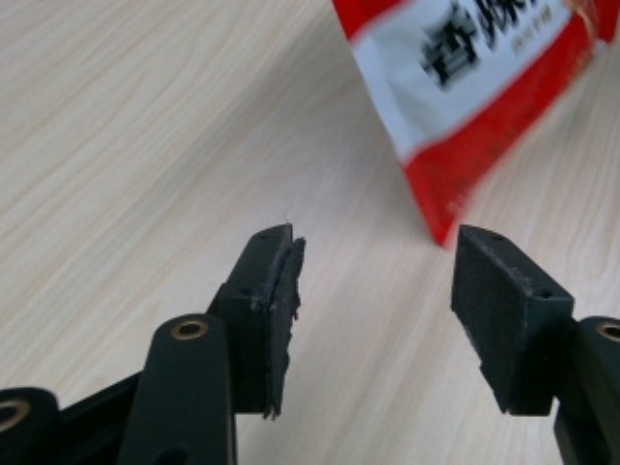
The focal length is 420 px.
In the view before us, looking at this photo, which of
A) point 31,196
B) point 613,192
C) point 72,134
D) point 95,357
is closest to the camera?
point 95,357

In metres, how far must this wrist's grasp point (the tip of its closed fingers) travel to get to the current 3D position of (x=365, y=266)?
0.106

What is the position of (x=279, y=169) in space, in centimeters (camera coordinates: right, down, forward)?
(-1.7, -3.7, 24.9)

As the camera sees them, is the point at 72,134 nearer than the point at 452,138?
No

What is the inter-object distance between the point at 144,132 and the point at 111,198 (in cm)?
4.9

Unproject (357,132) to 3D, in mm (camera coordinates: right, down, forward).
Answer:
(30, -62, 259)

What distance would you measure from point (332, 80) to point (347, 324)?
6.55 inches

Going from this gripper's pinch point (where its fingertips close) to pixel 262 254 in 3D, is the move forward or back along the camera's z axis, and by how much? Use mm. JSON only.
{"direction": "back", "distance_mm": 24}

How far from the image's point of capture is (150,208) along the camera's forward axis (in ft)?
0.794

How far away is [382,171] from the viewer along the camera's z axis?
24.4 centimetres

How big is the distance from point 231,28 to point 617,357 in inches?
12.63

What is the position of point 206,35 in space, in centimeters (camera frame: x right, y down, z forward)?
(-7.5, -14.3, 31.0)

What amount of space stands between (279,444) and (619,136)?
0.858 ft

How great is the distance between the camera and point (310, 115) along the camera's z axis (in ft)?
0.879

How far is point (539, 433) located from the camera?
17.5 cm

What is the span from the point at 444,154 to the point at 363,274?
0.235 feet

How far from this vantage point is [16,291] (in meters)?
0.223

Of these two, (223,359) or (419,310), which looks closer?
(223,359)

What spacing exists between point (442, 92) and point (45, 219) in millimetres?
220

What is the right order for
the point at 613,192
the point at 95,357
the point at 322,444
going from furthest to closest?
1. the point at 613,192
2. the point at 95,357
3. the point at 322,444

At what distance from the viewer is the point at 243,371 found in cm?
7.7

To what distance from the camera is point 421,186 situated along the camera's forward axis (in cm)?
19.3

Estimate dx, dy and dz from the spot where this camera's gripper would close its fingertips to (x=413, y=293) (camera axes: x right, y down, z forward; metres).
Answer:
(0.035, 0.023, 0.096)

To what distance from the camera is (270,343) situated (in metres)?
0.076

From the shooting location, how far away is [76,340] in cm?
20.9

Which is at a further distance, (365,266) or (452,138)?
(365,266)

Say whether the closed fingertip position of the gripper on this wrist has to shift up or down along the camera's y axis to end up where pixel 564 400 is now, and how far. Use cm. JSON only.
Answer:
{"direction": "down", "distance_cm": 2.2}
